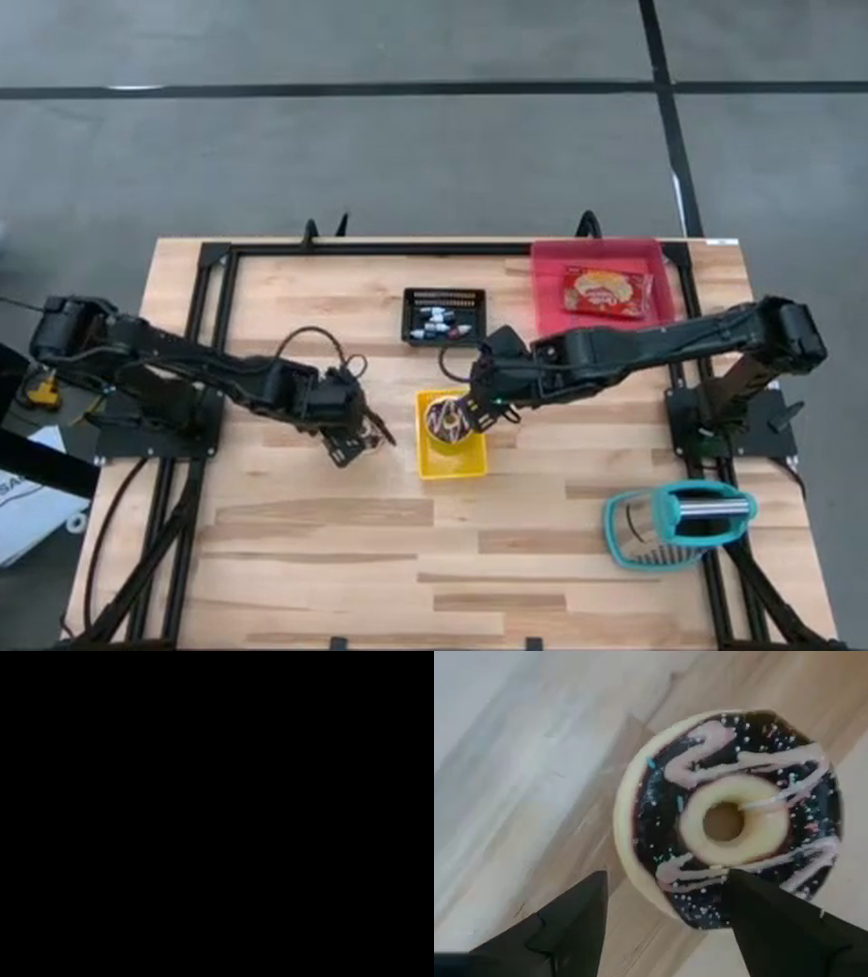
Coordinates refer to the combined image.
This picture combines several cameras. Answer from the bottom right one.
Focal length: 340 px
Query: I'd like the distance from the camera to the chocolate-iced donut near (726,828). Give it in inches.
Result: 4.8 in.
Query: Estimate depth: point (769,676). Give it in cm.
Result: 14.4 cm.
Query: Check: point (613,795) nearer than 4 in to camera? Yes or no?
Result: No.
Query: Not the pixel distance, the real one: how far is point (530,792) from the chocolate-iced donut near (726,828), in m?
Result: 0.079 m.
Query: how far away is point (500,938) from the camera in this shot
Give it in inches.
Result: 2.4 in.
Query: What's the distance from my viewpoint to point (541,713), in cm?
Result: 13.5 cm.
